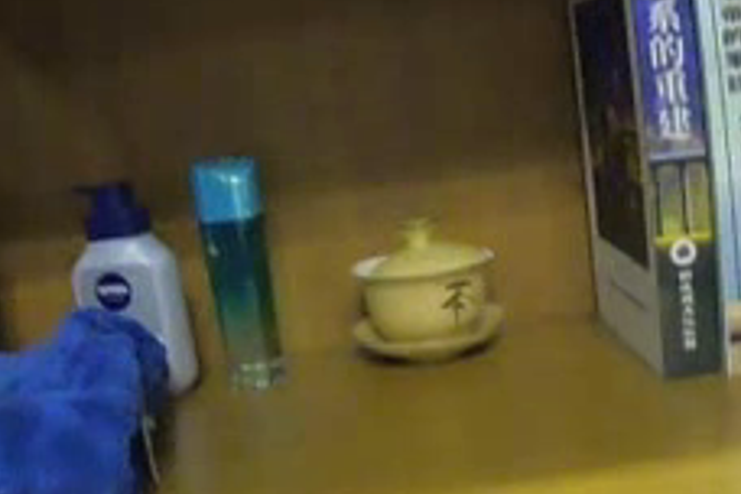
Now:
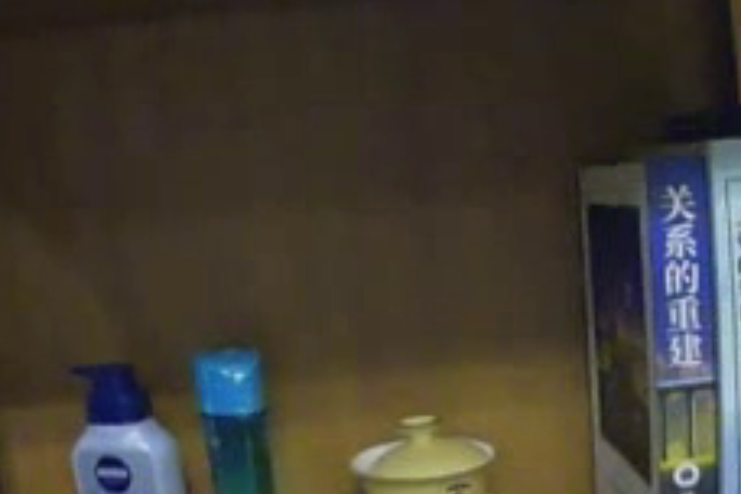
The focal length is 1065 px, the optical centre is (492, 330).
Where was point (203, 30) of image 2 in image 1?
out of view
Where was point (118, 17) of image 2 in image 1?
out of view
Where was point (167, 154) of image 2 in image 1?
out of view
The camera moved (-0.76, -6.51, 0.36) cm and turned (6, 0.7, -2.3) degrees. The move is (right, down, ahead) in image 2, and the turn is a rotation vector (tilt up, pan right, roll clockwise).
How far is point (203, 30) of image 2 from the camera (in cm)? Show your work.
In image 1: out of view, so can't triangulate
Depth ≈ 62.6 cm
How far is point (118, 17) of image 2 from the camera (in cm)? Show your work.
In image 1: out of view, so can't triangulate
Depth ≈ 59.2 cm
